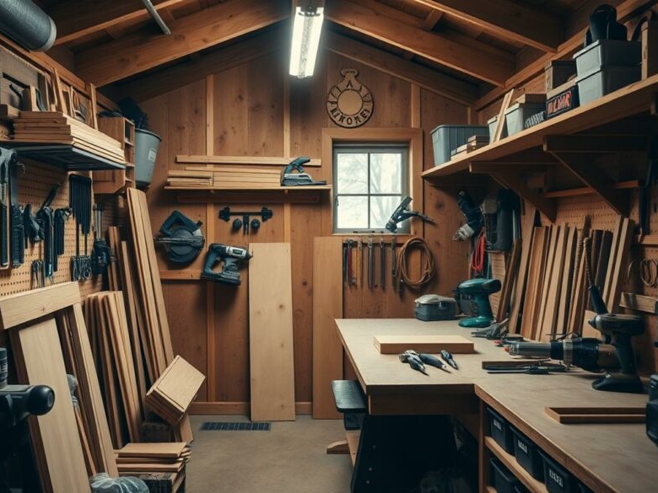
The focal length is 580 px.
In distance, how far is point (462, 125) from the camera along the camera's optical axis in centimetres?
448

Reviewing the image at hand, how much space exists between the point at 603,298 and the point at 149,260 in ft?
10.3

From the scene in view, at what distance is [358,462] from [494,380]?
1016 millimetres

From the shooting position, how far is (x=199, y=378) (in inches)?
173

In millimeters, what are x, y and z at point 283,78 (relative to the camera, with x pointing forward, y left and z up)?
(4946, 396, 1437)

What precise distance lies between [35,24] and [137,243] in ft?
6.28

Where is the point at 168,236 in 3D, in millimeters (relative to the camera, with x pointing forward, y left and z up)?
(4806, 1354, 85)

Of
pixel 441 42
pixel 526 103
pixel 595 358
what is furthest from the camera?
pixel 441 42

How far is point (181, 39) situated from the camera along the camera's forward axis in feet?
13.8

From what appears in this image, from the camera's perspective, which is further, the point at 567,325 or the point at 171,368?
the point at 171,368

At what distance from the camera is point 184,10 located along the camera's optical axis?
417cm

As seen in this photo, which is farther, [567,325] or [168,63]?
[168,63]

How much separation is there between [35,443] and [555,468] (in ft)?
6.46

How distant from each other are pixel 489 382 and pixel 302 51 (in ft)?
8.23

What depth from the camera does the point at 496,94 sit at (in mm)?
4554

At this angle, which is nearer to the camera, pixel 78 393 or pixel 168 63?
pixel 78 393

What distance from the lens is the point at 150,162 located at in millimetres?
4494

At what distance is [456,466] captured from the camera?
3.18 m

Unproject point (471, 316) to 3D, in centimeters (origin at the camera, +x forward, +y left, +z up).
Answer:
(443, -107, -53)

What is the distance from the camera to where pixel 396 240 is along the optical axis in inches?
198

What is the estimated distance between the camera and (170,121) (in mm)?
4873

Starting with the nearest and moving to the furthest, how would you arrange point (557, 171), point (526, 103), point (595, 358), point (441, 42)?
1. point (595, 358)
2. point (526, 103)
3. point (557, 171)
4. point (441, 42)

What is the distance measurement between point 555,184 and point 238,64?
2767 millimetres
